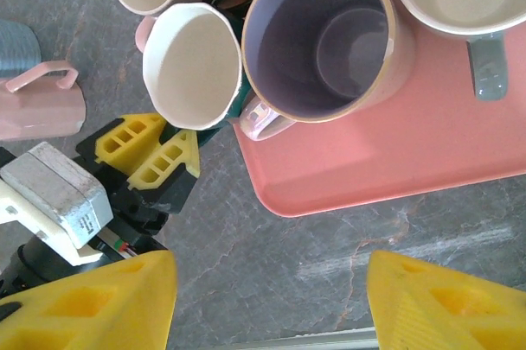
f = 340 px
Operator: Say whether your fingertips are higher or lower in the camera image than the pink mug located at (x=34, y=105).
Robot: lower
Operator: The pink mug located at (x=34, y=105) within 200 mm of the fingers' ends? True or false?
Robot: false
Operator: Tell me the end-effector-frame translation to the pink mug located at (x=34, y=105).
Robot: left 289 mm, down 69 mm, forward 317 mm
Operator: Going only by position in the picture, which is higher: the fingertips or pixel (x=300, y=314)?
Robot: the fingertips
